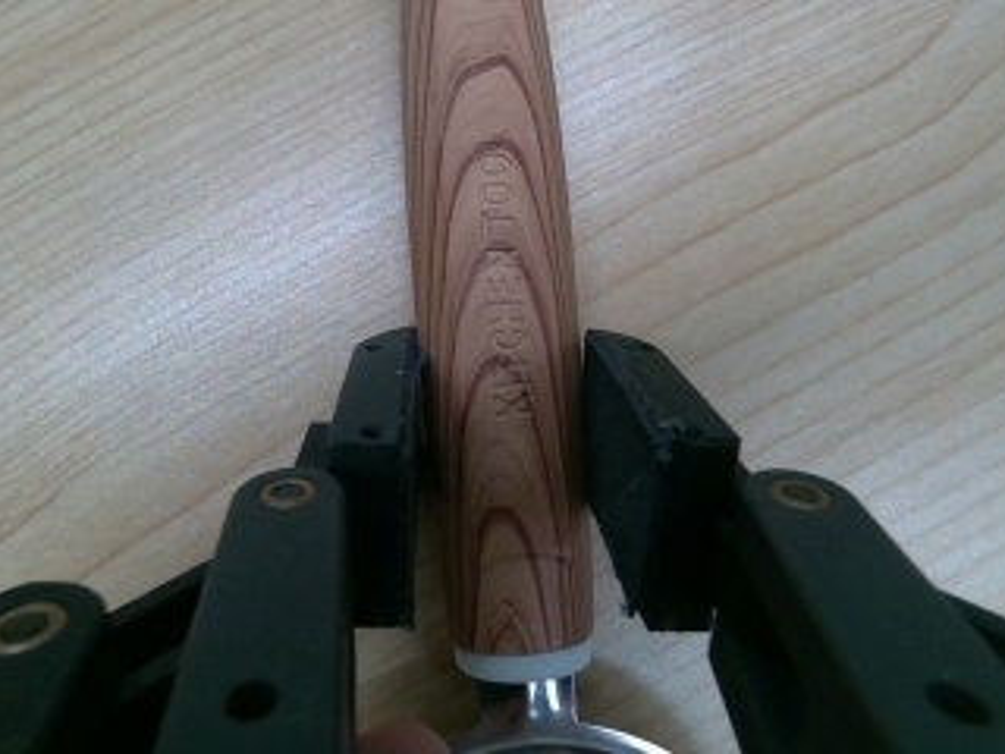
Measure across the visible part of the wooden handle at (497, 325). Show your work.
Real size ≈ 1.9 cm
Opposite edges: (421, 332), (575, 319)
Size in pixels = √((575 − 421)² + (332 − 319)²) = 155 px
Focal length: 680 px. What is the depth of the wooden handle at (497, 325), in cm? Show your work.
Distance from the camera = focal length × real size / size in pixels = 680 × 1.9 / 155 = 8.3 cm
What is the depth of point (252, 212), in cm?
11.0
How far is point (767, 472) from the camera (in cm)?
7.2
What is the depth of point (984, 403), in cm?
11.1
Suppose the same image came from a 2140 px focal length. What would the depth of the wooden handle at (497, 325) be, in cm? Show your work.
Distance from the camera = focal length × real size / size in pixels = 2140 × 1.9 / 155 = 26.2 cm
